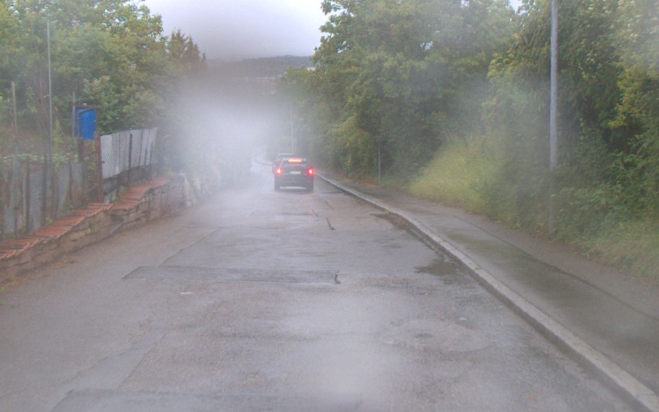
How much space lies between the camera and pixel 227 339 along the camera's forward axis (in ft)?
27.2

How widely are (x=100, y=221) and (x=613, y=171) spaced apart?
8.15 m

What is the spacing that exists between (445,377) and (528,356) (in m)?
1.07

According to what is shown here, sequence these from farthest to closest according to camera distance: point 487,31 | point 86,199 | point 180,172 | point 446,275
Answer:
point 487,31, point 180,172, point 86,199, point 446,275

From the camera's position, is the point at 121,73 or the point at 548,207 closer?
the point at 548,207

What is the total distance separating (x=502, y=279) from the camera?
11.5 meters

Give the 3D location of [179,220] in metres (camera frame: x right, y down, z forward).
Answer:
(-3.43, 0.31, 22.76)

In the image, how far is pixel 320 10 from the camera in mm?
43531

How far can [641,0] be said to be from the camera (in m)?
11.0

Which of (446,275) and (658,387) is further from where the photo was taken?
(446,275)

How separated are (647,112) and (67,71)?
54.0 ft

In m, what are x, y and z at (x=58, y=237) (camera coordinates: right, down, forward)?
(-3.69, 0.40, 13.62)

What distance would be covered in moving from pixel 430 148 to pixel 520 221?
56.4ft

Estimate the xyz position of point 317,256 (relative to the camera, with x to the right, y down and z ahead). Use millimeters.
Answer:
(-185, 730, 15150)

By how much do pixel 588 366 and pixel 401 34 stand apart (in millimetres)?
26748

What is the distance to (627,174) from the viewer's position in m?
13.4

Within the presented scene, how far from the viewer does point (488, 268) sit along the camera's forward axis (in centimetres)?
1242

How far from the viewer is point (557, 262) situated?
41.4 ft

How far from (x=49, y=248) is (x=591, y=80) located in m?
8.76

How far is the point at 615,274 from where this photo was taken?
11.3 m

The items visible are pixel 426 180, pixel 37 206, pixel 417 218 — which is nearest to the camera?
pixel 37 206

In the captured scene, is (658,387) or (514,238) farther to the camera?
(514,238)

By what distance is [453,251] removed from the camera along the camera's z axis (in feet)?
50.0
